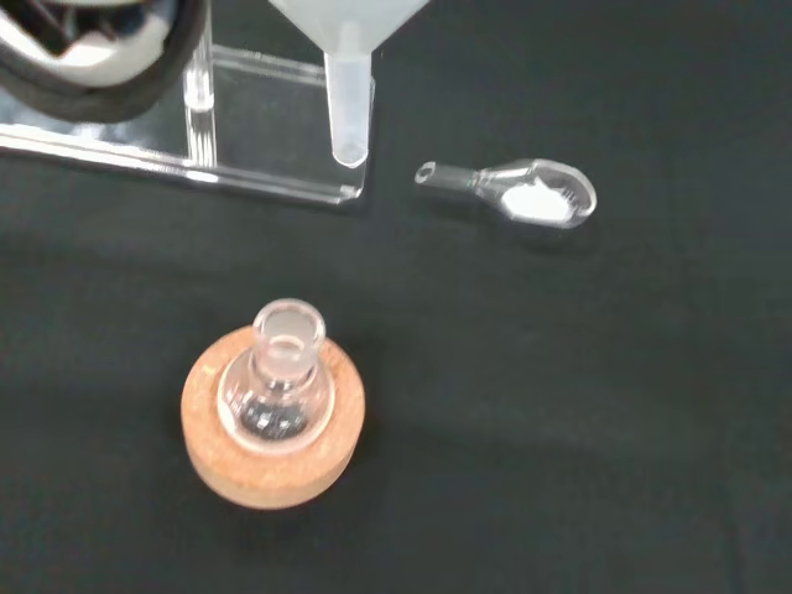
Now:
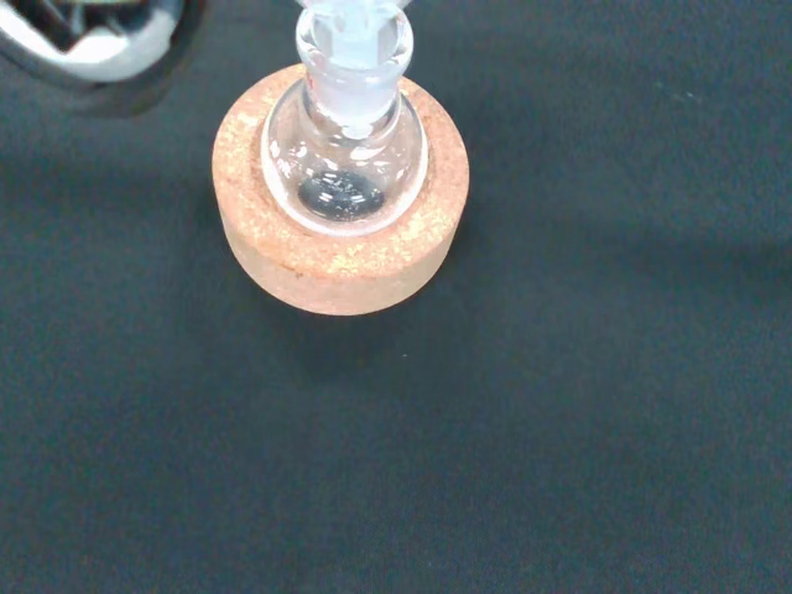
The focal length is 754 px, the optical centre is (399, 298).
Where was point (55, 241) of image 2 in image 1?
[58, 453]
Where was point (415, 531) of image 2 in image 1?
out of view
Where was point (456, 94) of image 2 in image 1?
[361, 333]
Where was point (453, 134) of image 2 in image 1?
[355, 377]
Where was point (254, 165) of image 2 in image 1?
[211, 403]
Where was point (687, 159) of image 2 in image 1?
[526, 383]
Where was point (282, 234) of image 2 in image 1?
[229, 455]
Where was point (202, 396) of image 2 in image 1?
[163, 574]
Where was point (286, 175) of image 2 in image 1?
[236, 413]
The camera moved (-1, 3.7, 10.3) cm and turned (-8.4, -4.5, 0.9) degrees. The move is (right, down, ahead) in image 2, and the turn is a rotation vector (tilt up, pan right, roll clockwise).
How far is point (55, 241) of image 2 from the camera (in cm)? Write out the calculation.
In image 1: (58, 453)
Lens distortion: small
Without the rotation = (58, 453) rotated by (8.4, 4.5, -0.9) degrees = (134, 342)
Shift in y = 342 - 241 = 101 px
Pixels from centre = 342 - 298 = 44 px
Depth = (focal length · move down - pixels from centre · move ahead) / shift = (754 · 3.7 - 44 · 10.3) / 101 = (2789.8 - 453.2) / 101 = 2336.6 / 101 = 23.1 cm
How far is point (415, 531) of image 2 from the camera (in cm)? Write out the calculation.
In image 1: out of view, so can't triangulate
Depth by eye ≈ 22.0 cm
